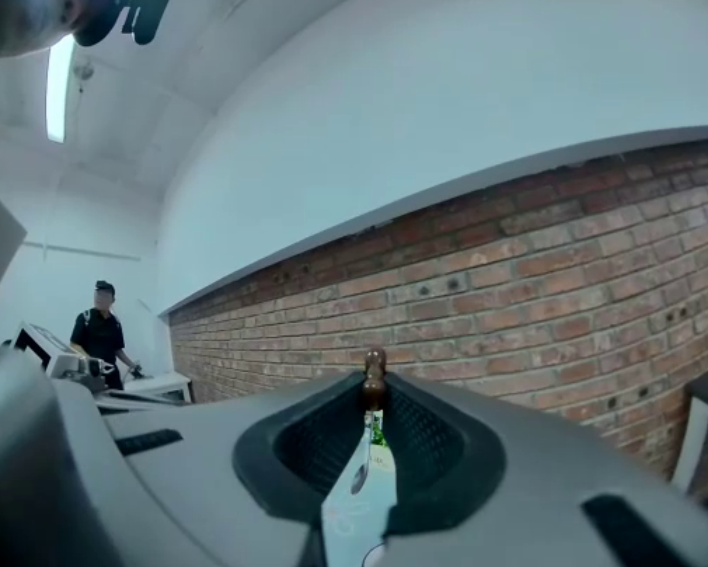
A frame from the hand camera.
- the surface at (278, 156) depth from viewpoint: 76.8 centimeters
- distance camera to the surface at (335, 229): 61.5 centimeters
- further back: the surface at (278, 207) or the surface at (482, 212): The surface at (278, 207)
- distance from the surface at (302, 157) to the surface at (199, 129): 195.9 centimeters
